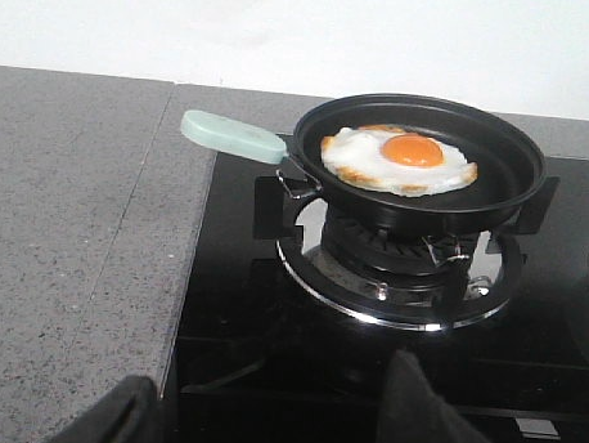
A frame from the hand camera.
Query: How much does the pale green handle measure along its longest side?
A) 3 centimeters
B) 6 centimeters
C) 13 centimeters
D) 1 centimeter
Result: B)
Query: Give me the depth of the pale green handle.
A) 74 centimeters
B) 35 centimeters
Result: B)
